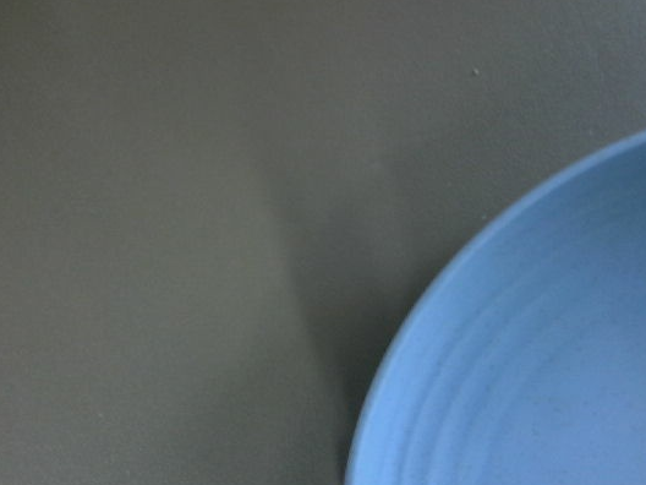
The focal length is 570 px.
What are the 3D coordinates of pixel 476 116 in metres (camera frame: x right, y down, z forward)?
(0.042, -0.034, 0.156)

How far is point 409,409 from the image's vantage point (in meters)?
0.15

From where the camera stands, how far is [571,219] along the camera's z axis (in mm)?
146

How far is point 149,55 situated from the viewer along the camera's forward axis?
150 millimetres

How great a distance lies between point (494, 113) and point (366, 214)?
44mm

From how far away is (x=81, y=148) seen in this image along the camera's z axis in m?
0.15

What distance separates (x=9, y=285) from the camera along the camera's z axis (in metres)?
0.15

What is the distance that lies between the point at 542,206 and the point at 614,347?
4.9 cm

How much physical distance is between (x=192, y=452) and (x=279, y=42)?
0.12 metres

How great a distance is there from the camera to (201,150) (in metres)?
0.15

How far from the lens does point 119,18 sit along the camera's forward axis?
5.86 inches

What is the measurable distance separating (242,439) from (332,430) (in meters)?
0.03

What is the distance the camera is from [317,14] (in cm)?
15.1

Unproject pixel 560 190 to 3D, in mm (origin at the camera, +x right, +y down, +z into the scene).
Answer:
(58, -13, 141)

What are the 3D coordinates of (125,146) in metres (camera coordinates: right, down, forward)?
(-0.053, -0.026, 0.153)

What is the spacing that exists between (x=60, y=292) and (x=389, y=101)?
0.10 metres

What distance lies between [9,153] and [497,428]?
0.504ft

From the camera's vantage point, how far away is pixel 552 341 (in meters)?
0.16
